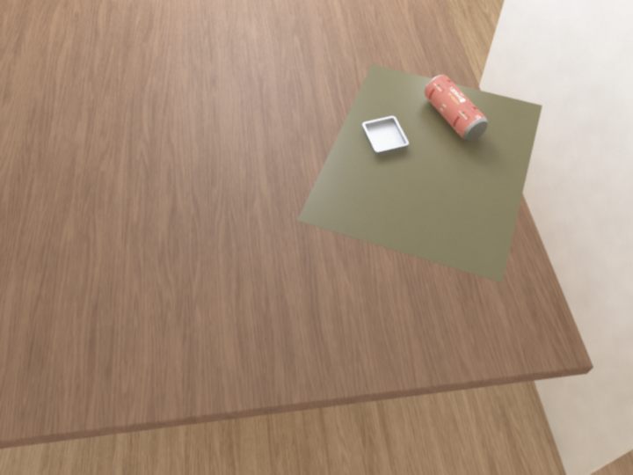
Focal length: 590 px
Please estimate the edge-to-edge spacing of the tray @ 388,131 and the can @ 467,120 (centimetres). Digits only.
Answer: 7.8
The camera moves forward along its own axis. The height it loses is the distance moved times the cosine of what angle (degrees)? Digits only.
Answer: 34
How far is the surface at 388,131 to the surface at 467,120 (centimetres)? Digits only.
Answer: 14.2
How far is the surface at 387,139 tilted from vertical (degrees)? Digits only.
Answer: 90
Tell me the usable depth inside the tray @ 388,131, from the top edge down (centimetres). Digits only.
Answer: 1.1
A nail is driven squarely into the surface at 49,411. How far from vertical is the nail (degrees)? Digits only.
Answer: 0
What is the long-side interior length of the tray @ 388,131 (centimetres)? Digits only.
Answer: 6.8
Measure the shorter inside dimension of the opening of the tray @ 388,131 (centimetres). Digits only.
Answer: 5.7
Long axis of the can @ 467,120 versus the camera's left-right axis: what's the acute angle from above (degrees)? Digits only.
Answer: 63
